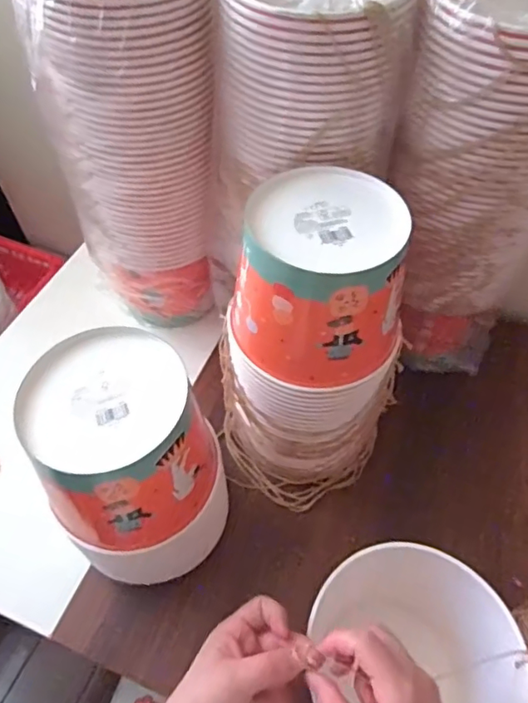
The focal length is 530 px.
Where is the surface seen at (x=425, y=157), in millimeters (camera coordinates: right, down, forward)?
(143, -173, 462)

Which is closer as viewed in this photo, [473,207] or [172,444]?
[172,444]

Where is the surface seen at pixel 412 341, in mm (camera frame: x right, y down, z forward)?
(187, -14, 672)

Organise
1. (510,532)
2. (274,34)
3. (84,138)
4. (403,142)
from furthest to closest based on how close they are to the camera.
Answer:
(510,532), (84,138), (403,142), (274,34)

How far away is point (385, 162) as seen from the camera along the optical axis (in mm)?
485

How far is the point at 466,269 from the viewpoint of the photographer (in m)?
0.53

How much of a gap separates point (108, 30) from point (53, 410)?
0.30m

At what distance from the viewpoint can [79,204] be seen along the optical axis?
1.936 ft

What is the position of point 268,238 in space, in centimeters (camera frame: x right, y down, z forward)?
(0.4, -8.7, 40.7)

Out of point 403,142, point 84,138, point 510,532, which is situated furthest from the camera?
point 510,532

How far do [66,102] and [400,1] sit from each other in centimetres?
31.3

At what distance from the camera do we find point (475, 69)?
385 millimetres

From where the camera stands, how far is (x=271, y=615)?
15.88 inches

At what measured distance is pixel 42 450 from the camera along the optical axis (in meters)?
0.39

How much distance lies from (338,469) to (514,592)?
20.9 centimetres

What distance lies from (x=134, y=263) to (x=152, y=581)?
351 millimetres

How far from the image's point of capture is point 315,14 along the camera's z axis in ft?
1.22

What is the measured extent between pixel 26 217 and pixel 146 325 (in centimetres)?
60.6

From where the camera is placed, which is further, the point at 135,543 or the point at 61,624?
the point at 61,624

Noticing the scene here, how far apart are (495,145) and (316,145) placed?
0.14 m

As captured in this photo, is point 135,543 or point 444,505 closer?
point 135,543

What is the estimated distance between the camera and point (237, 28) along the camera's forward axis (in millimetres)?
412

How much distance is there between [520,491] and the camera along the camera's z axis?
0.64m
